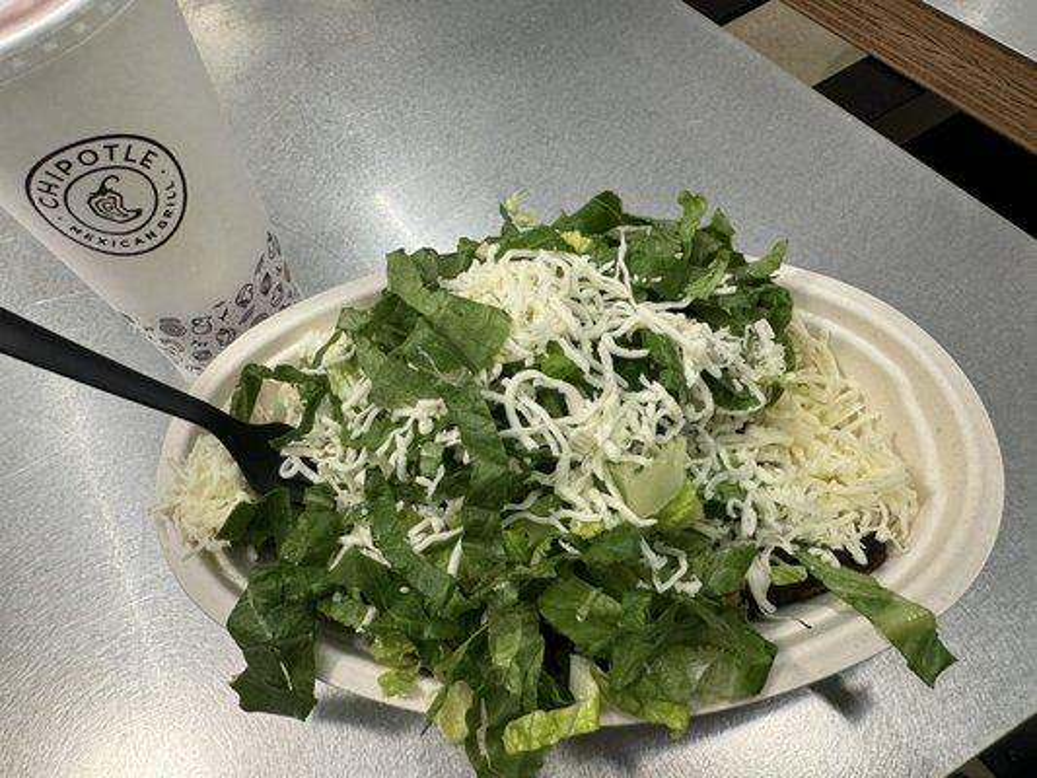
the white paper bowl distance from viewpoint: 392 mm
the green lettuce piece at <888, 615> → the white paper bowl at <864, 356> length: 86 mm
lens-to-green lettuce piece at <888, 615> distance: 338 mm
